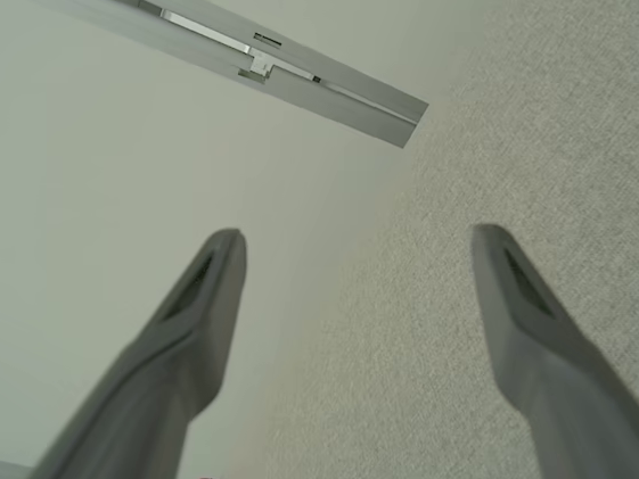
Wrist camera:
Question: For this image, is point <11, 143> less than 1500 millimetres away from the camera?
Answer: Yep.

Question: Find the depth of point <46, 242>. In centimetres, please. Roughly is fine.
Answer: 88 centimetres.

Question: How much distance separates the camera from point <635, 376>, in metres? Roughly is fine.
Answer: 0.18 metres.

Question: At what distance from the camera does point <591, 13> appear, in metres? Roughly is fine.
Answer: 0.26 metres.

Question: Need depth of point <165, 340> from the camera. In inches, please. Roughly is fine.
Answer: 3 inches.

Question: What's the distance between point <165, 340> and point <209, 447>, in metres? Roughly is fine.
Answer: 1.18 metres.

